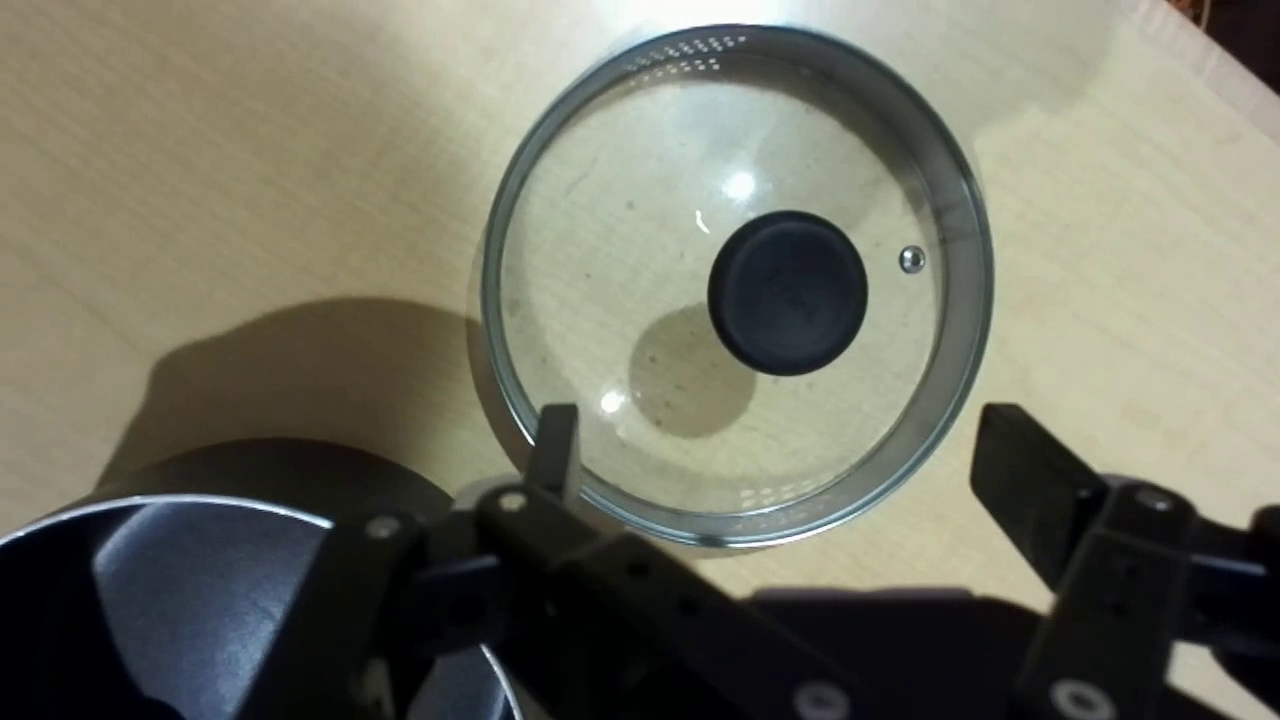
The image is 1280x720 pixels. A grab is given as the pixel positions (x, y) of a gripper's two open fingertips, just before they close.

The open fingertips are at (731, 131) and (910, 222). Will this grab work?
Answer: No

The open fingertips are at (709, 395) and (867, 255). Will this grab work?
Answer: Yes

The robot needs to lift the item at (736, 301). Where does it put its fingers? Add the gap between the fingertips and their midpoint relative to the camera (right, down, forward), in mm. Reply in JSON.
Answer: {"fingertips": [[763, 396], [768, 190]], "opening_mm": 78, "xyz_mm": [46, -25, 278]}

